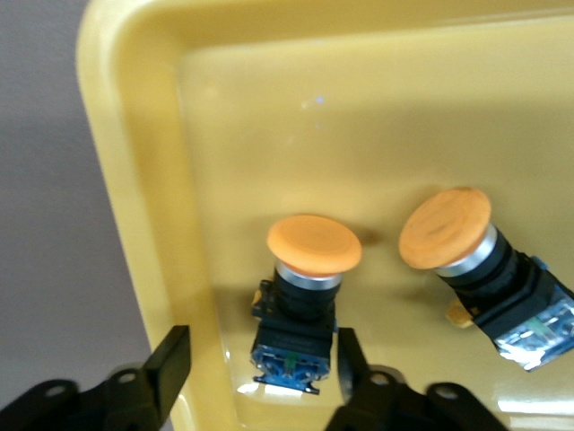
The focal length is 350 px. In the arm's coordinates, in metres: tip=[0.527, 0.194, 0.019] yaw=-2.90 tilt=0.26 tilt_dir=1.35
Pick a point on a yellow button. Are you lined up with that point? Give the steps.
Yellow button: pixel (314, 244)
Spot straight below the gripper: (266, 343)
Error right in the picture ≈ 0.022 m
Error up in the picture ≈ 0.055 m
Picture right, in the arm's axes = (cos(yaw), sin(yaw)) = (cos(-2.90), sin(-2.90)) = (-0.971, -0.239)
Picture up, in the arm's axes = (-sin(yaw), cos(yaw)) = (0.239, -0.971)
Move = error right * picture right + error up * picture up = 0.022 * (-0.971, -0.239) + 0.055 * (0.239, -0.971) = (-0.008, -0.059) m
Target = tip + move = (0.527, 0.194) + (-0.008, -0.059) = (0.519, 0.135) m
Distance to move = sqrt((-0.008)^2 + (-0.059)^2) = 0.060 m
Lined up (within 0.02 m)? 0.060 >= 0.02, so no
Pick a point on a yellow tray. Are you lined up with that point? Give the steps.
Yellow tray: pixel (242, 114)
Spot straight below the gripper: (266, 343)
Error right in the picture ≈ -0.010 m
Error up in the picture ≈ 0.103 m
Picture right, in the arm's axes = (cos(yaw), sin(yaw)) = (cos(-2.90), sin(-2.90)) = (-0.971, -0.239)
Picture up, in the arm's axes = (-sin(yaw), cos(yaw)) = (0.239, -0.971)
Move = error right * picture right + error up * picture up = -0.010 * (-0.971, -0.239) + 0.103 * (0.239, -0.971) = (0.034, -0.098) m
Target = tip + move = (0.527, 0.194) + (0.034, -0.098) = (0.561, 0.096) m
Distance to move = sqrt(0.034^2 + (-0.098)^2) = 0.104 m
Lined up (within 0.02 m)? 0.104 >= 0.02, so no
